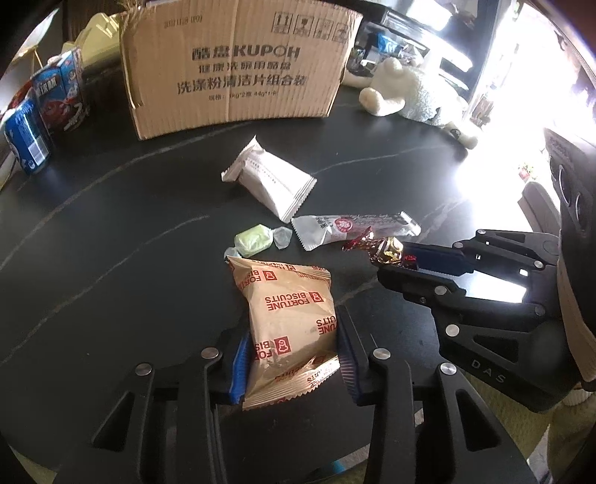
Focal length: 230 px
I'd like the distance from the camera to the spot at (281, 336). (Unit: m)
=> About 0.092 m from the camera.
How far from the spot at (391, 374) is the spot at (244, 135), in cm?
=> Straight line: 24.3 cm.
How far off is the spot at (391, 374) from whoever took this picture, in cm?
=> 6.4 cm from the camera.
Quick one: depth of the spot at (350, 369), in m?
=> It's roughly 0.080 m from the lens.
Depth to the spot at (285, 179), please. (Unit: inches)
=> Looks like 7.0 in.
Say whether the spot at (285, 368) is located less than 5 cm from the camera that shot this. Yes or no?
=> No
